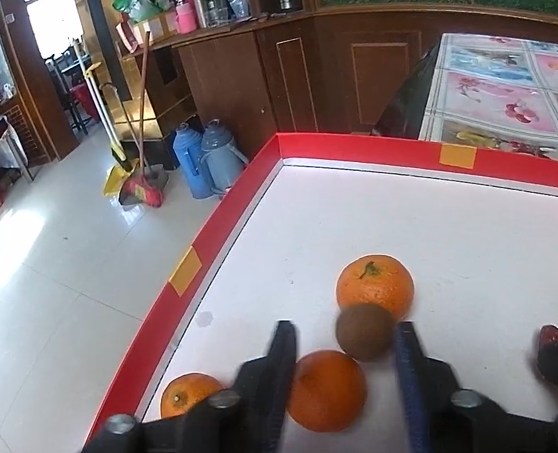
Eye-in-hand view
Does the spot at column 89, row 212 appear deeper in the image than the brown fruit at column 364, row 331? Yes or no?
yes
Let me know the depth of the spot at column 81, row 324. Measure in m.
about 1.316 meters
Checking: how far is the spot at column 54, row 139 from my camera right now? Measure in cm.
about 290.4 centimeters
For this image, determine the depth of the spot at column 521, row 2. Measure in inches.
about 34.9 inches
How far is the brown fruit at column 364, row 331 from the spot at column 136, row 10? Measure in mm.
about 1842 millimeters
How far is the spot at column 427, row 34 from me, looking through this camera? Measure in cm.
about 108.5 centimeters
